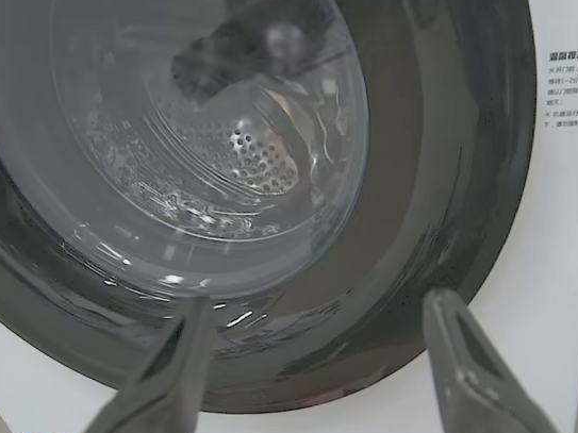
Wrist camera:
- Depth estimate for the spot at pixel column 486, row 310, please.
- 367 millimeters.
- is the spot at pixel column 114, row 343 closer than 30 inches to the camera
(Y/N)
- Y.
